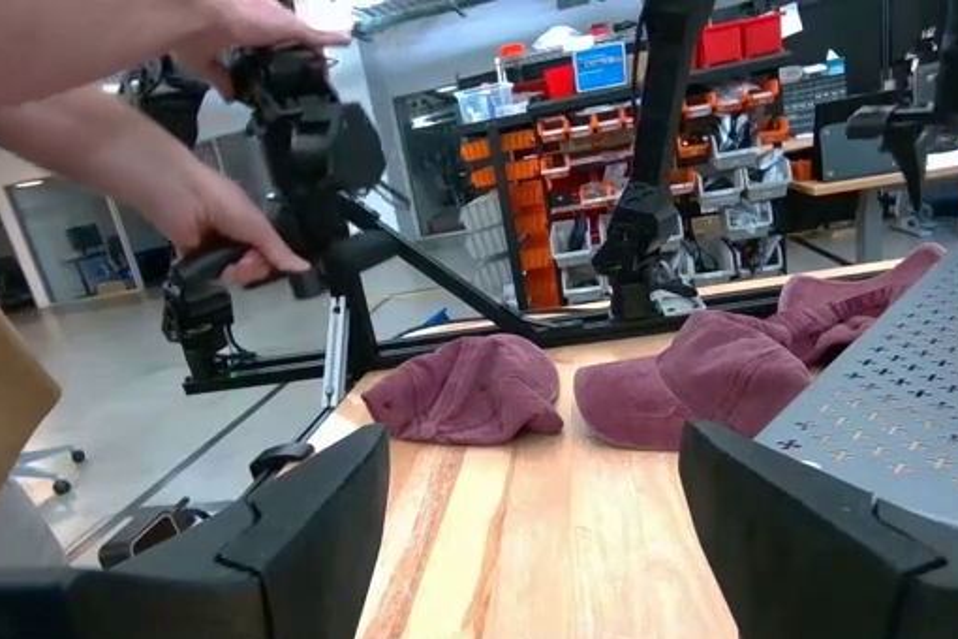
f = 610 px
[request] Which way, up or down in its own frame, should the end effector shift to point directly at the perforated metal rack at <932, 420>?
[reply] down
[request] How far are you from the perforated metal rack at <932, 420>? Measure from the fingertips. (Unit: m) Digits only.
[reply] 0.174
